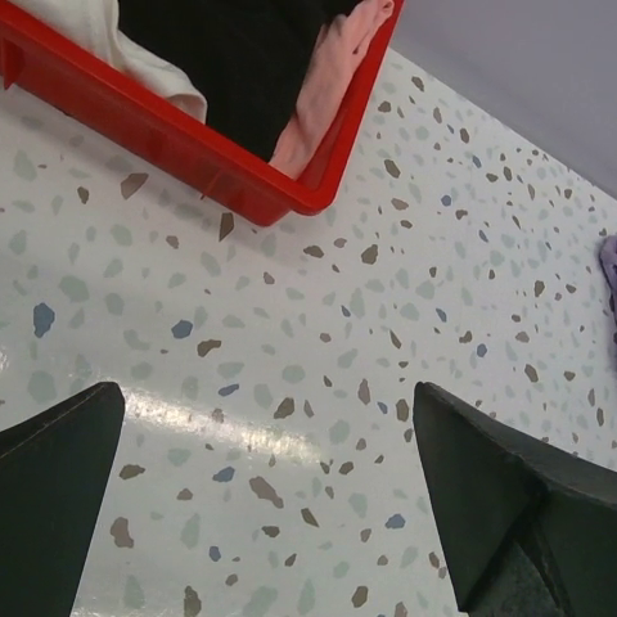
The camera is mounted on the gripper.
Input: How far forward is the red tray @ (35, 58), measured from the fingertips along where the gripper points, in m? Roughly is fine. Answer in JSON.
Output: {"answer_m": 0.24}
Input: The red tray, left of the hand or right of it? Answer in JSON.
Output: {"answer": "left"}
